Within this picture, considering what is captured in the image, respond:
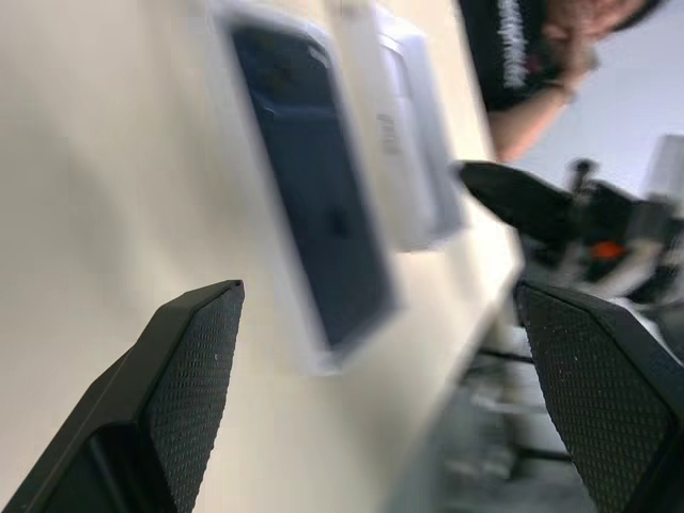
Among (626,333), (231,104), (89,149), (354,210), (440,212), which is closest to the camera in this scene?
(626,333)

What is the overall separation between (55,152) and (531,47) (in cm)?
102.2

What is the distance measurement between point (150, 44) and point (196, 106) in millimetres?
27

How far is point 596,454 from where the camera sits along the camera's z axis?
0.072 m

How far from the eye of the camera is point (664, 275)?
23.4cm

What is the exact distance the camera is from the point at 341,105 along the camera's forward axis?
25.7cm

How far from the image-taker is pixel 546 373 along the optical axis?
0.089 meters

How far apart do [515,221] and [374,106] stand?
0.126 metres

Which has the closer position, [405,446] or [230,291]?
[230,291]

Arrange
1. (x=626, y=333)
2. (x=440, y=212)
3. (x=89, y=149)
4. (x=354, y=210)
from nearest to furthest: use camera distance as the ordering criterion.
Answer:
(x=626, y=333) → (x=89, y=149) → (x=354, y=210) → (x=440, y=212)

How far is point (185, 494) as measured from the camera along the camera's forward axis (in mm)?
69

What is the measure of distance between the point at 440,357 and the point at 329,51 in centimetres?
24.5

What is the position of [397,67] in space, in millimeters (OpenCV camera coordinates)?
(44, -152, 334)

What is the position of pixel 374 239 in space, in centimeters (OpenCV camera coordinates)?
(2.1, -1.2, 27.1)

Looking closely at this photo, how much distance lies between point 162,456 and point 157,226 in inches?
4.35

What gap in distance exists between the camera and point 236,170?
0.184 m

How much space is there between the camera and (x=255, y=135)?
0.193 m

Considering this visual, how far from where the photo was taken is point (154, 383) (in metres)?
0.060

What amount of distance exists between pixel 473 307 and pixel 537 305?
347mm

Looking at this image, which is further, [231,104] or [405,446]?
[405,446]

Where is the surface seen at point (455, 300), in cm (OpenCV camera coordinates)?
(10.5, 3.9, 38.8)

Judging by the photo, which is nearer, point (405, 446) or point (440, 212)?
point (405, 446)

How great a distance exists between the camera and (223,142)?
180mm
